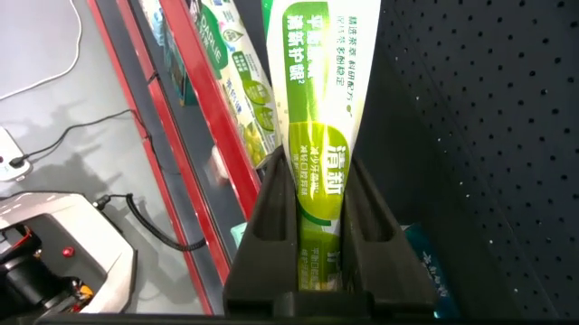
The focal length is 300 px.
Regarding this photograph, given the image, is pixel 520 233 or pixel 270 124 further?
pixel 520 233

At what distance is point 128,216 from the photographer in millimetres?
1090

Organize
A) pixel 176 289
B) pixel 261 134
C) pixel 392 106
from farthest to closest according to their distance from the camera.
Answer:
1. pixel 176 289
2. pixel 392 106
3. pixel 261 134

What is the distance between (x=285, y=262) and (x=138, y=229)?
117.1cm

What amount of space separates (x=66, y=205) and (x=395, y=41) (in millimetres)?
945

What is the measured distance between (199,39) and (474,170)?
16.78 inches

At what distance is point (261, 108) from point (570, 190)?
36.4cm

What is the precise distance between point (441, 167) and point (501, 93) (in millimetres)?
134

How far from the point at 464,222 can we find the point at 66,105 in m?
1.33

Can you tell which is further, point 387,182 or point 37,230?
point 37,230

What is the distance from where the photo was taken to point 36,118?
1080 millimetres

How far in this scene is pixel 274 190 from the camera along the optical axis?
95mm

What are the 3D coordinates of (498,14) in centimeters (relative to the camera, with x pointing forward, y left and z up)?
(36.4, -26.3, 18.8)

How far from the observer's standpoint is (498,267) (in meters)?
0.44

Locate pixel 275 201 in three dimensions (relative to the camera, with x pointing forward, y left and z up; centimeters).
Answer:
(9.3, 0.4, -1.2)

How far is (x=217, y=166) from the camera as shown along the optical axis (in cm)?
69.3

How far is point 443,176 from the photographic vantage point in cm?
46.3

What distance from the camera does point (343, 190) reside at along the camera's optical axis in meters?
0.09

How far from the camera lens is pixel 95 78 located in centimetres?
116.3

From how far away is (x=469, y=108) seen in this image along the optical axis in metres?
0.42

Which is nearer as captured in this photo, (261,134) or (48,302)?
(261,134)

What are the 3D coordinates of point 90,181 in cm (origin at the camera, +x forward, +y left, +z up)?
(108.5, 72.2, -5.8)

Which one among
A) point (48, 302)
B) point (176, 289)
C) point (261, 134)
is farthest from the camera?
point (176, 289)
